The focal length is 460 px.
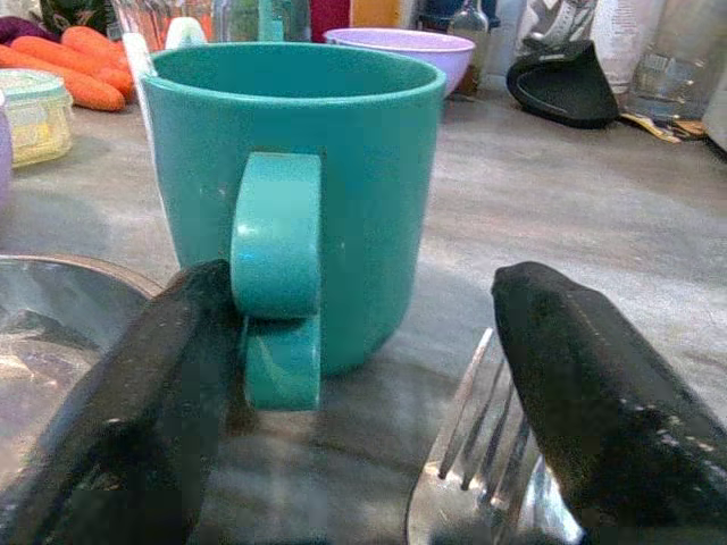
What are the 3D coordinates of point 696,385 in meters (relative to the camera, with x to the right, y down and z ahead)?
(0.115, 0.040, 0.158)

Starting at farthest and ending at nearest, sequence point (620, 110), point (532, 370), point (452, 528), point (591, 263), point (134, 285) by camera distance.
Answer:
point (620, 110) > point (591, 263) > point (134, 285) > point (452, 528) > point (532, 370)

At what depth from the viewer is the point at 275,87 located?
0.520ft

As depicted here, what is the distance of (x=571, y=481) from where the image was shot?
6.9 centimetres

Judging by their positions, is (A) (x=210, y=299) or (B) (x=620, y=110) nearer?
(A) (x=210, y=299)

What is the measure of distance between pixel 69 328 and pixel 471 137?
33.2 cm

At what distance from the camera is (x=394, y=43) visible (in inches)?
18.60

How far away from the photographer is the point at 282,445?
0.424 feet

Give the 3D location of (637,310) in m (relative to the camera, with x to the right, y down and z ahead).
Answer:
(0.115, 0.018, 0.192)

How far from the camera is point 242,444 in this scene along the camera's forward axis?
12.9cm

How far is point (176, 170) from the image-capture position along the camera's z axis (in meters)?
0.107

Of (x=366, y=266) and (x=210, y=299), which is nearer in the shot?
(x=210, y=299)

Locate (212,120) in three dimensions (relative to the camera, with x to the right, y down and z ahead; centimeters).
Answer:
(-3.0, -3.0, 9.3)

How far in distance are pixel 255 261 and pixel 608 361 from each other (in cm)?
5.5

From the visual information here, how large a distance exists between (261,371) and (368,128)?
54mm

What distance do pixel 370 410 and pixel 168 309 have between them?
0.277 feet

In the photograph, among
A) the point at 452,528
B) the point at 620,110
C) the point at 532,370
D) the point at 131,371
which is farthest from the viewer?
the point at 620,110

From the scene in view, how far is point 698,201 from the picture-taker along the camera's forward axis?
29.8cm

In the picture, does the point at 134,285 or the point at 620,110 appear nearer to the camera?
the point at 134,285

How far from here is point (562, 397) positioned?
0.229ft

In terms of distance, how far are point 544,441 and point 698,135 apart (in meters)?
0.469

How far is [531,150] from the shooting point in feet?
1.210

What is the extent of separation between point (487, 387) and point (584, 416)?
8.6cm
